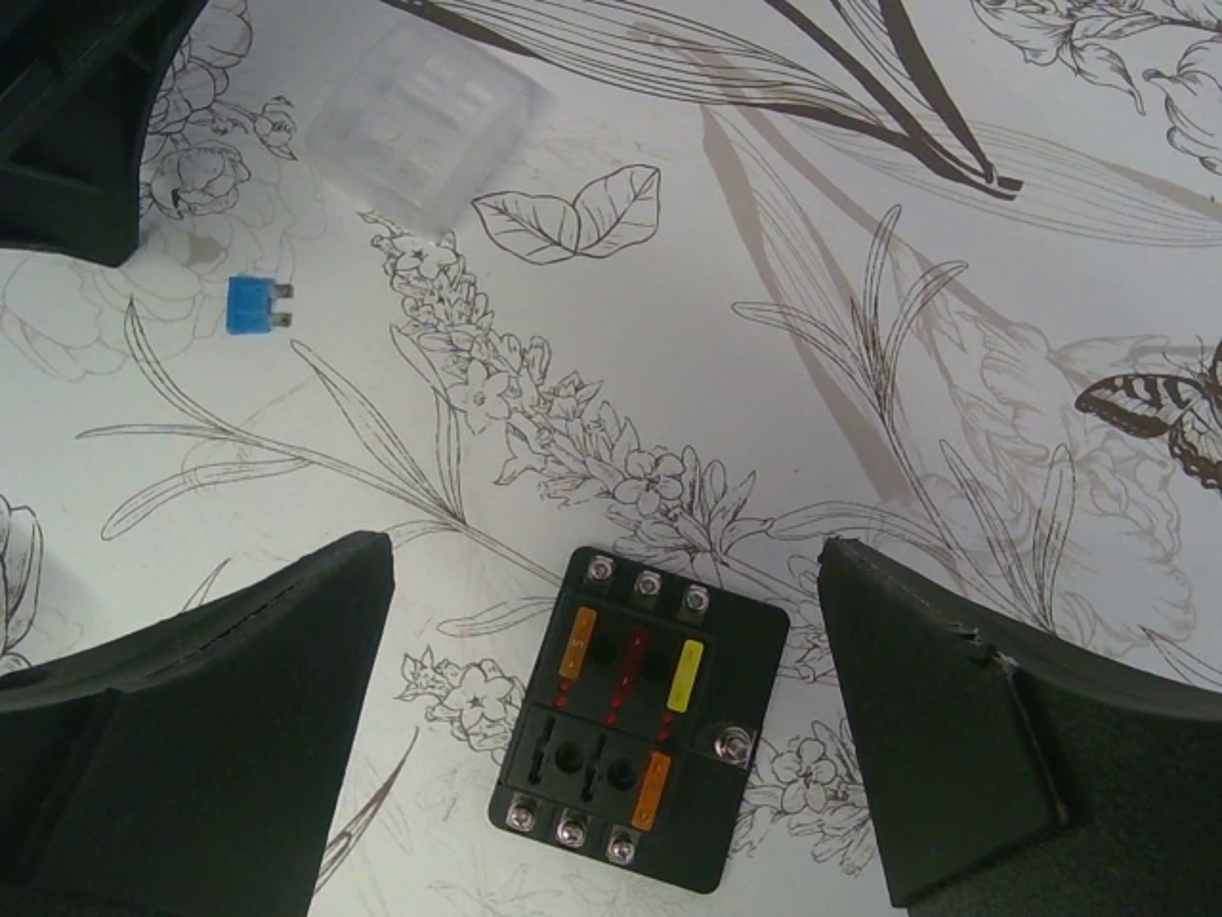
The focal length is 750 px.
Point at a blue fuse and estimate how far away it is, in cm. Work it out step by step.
Pixel: (252, 314)
Edge pixels: (260, 277), (260, 333)
Size in the image = 333 - 277 = 56 px
Actual size ≈ 1.9 cm
Depth = focal length · actual size / size in the image = 750 · 1.9 / 56 = 25.4 cm
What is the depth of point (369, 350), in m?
0.245
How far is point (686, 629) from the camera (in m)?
0.215
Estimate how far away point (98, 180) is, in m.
0.215
